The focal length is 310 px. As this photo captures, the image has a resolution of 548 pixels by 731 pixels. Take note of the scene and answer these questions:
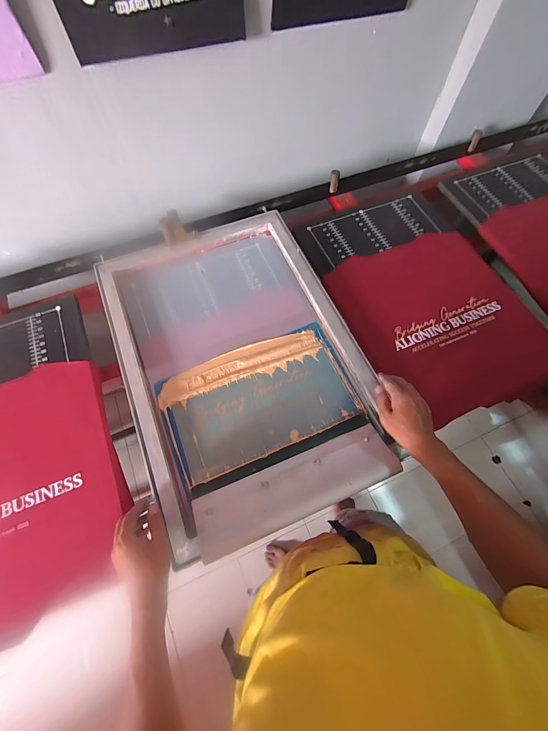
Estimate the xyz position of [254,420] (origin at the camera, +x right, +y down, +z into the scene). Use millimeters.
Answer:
(-37, 107, 602)

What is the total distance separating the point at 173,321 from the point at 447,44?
0.95m

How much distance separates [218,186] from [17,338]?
0.58 m

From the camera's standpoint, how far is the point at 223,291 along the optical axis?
28.61 inches

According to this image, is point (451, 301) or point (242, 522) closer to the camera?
point (242, 522)

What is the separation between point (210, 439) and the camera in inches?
23.11

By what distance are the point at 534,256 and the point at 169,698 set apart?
1.20 m

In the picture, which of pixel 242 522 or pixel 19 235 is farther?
pixel 19 235

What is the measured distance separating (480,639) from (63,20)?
35.71 inches

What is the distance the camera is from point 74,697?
3.494ft

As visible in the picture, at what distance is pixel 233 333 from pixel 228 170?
0.40m

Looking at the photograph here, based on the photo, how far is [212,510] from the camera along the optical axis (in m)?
0.51

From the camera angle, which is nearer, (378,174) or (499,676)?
(499,676)

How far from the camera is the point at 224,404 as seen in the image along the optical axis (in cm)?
61.4

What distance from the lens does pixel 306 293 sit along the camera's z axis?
0.70m

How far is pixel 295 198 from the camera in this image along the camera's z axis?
832mm

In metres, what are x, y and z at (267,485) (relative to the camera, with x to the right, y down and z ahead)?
(-0.011, 0.204, 0.524)

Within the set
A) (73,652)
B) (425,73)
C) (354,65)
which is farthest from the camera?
(73,652)

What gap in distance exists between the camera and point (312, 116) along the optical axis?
0.72 meters

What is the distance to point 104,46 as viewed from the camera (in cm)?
51.2

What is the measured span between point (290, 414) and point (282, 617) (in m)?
0.32

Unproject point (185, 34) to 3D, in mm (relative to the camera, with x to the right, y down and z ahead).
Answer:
(-155, -578, 538)

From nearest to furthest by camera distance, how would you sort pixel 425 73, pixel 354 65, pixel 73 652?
pixel 354 65
pixel 425 73
pixel 73 652
